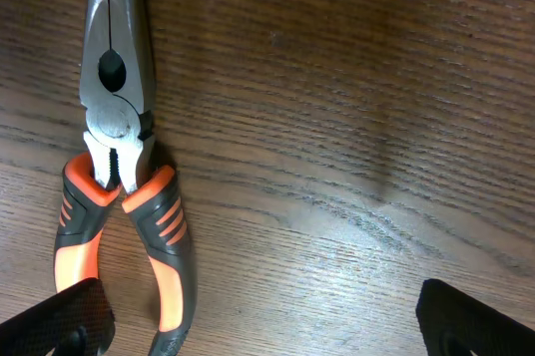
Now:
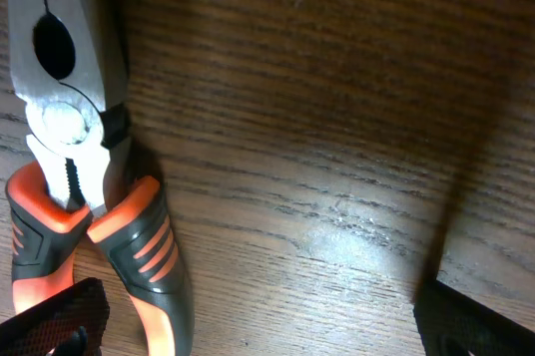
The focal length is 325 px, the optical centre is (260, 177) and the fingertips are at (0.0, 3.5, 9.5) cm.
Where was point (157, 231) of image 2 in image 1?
[173, 205]
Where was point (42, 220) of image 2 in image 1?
[88, 195]
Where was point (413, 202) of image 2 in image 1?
[362, 182]
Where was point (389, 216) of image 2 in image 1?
[346, 193]
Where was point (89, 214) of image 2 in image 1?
[121, 193]
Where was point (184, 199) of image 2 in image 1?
[192, 184]
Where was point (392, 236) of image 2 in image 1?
[350, 210]
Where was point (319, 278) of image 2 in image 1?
[297, 247]
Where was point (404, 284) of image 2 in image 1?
[362, 250]
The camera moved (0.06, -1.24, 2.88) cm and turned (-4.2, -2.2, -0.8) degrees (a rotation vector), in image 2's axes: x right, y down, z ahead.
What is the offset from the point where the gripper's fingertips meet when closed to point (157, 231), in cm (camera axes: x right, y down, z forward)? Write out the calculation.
Match in image 1: (173, 205)
Lens distortion: small
Without the rotation = (173, 205) rotated by (4.2, 2.2, 0.8) degrees = (186, 180)
Shift in y = 180 - 231 = -51 px
Pixels from centre = 180 - 177 = 3 px
Depth = (focal length · move down - pixels from centre · move ahead) / shift = (325 · (-1.24) - 3 · 2.88) / (-51) = (-403 - 8.64) / (-51) = -411.64 / (-51) = 8.1 cm
Right of the camera = (x - centre x) · depth / focal length = (157 - 260) · 8.1 / 325 = -2.6 cm
Down from the camera = (y - centre y) · depth / focal length = (231 - 177) · 8.1 / 325 = 1.3 cm
From the fingertips = (right, down, depth) - fingertips = (-2.6, 1.3, 8.1) - (0.0, 3.5, 9.5) = (-2.6, -2.2, -1.4) cm
Between the fingers? no
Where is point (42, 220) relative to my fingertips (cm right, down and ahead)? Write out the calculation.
Match in image 1: (88, 195)
Lens distortion: small
Without the rotation = (88, 195) rotated by (4.2, 2.2, 0.8) degrees = (104, 169)
Shift in x = 104 - 42 = 62 px
Pixels from centre = 104 - 260 = -156 px
Depth = (focal length · move right - pixels from centre · move ahead) / shift = (325 · 0.06 - (-156) · 2.88) / 62 = (19.5 - (-449.28)) / 62 = 468.78 / 62 = 7.6 cm
Right of the camera = (x - centre x) · depth / focal length = (42 - 260) · 7.6 / 325 = -5.1 cm
Down from the camera = (y - centre y) · depth / focal length = (220 - 177) · 7.6 / 325 = 1.0 cm
From the fingertips = (right, down, depth) - fingertips = (-5.1, 1.0, 7.6) - (0.0, 3.5, 9.5) = (-5.1, -2.5, -1.9) cm
Between the fingers? no
